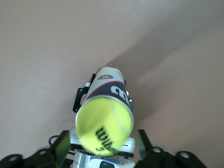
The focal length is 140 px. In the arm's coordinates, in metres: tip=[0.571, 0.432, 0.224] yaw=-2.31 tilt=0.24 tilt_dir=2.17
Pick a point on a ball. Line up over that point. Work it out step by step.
Ball: at (105, 126)
Going straight down, the gripper lands at: (103, 134)
Gap right in the image ≈ 0.004 m
Gap up in the image ≈ 0.028 m
Image right, in the arm's axes = (cos(yaw), sin(yaw)) = (cos(-2.31), sin(-2.31)) = (-0.674, -0.739)
Image up, in the arm's axes = (-sin(yaw), cos(yaw)) = (0.739, -0.674)
Move = gap right × image right + gap up × image up = 0.004 × (-0.674, -0.739) + 0.028 × (0.739, -0.674) = (0.018, -0.022) m
Goal = tip + move = (0.571, 0.432) + (0.018, -0.022) = (0.589, 0.410) m
Distance to move = √(0.018² + (-0.022)²) = 0.028 m
Lined up already (within 0.02 m)? 0.028 ≥ 0.02, so no
